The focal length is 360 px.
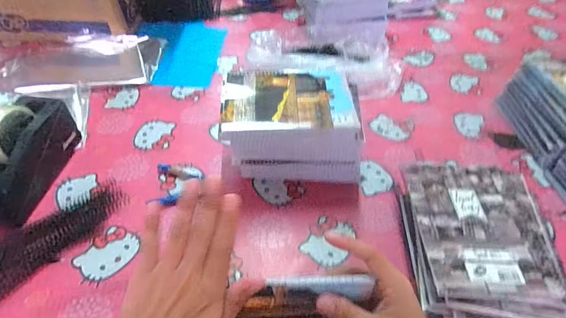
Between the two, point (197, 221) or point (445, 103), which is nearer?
point (197, 221)

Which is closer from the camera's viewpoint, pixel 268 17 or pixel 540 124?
pixel 540 124

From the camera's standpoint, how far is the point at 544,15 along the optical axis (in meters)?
1.10

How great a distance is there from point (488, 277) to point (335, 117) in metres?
0.28

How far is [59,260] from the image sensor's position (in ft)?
1.65

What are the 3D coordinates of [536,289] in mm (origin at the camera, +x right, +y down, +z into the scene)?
(289, 148, 411)

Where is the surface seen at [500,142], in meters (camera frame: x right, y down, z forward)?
(0.425, -0.033, 0.701)

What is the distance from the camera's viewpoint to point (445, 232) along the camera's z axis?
457mm

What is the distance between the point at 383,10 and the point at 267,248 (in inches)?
28.24

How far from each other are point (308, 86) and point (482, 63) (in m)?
0.58

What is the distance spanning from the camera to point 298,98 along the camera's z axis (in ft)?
1.82

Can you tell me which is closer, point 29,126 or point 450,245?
point 450,245

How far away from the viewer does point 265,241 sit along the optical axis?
53.6 centimetres

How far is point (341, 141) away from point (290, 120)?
0.08m

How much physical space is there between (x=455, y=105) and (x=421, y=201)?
1.354ft

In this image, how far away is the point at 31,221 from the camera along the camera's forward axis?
0.54 m

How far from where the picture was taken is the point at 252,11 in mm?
1072

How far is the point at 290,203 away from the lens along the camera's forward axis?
589 mm

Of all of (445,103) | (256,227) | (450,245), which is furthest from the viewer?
(445,103)

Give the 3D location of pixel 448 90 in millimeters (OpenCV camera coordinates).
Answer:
(386, -161, 832)

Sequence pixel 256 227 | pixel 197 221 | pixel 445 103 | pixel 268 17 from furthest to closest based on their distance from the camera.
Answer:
pixel 268 17, pixel 445 103, pixel 256 227, pixel 197 221

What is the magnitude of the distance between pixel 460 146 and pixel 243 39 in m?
0.60

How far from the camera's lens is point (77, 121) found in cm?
69.0
